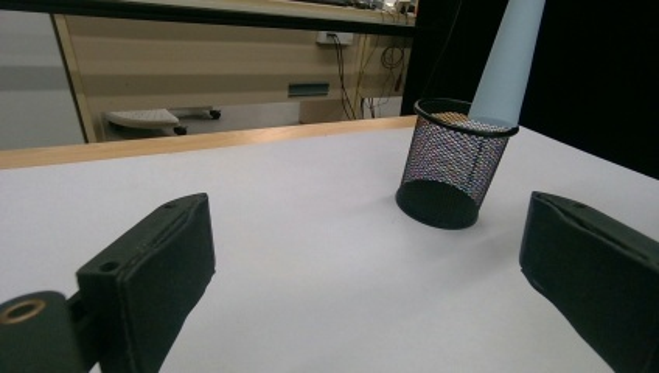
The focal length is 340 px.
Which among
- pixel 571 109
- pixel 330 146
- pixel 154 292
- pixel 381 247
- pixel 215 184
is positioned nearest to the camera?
pixel 154 292

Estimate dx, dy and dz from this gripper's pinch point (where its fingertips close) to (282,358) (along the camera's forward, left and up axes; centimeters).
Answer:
(7.2, 3.6, -8.7)

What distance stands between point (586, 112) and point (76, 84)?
154.7 cm

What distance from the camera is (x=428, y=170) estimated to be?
0.297 meters

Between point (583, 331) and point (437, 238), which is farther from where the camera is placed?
point (437, 238)

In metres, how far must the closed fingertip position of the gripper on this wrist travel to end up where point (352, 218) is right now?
0.198

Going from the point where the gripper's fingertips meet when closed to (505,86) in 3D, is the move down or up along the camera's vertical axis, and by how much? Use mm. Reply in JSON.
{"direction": "up", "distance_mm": 71}

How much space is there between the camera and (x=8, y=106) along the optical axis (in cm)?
105.4

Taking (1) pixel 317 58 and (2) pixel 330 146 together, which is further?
(1) pixel 317 58

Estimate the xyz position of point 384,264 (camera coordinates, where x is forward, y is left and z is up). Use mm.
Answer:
(261, -42, -60)

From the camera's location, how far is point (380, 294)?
23.3cm

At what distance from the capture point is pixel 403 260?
0.876ft

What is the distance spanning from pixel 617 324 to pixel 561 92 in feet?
3.472

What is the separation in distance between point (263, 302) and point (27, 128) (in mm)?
1328

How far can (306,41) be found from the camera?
1446mm

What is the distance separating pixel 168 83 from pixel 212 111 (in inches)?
32.30

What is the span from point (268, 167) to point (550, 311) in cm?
28.7

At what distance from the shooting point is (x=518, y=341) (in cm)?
21.2

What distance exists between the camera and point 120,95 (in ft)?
4.045

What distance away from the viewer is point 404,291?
0.784ft

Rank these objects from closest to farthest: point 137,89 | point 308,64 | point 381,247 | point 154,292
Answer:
point 154,292 → point 381,247 → point 137,89 → point 308,64

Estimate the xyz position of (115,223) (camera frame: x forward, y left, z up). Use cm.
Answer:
(26.6, 17.0, -2.9)

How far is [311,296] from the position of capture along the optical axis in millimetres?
226

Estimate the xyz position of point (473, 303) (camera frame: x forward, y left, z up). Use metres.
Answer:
(0.235, -0.100, -0.082)

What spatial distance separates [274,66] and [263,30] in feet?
0.495

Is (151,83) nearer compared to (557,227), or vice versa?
(557,227)

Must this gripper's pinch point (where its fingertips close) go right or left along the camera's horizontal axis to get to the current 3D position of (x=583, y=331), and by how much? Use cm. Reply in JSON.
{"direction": "right", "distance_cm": 4.7}
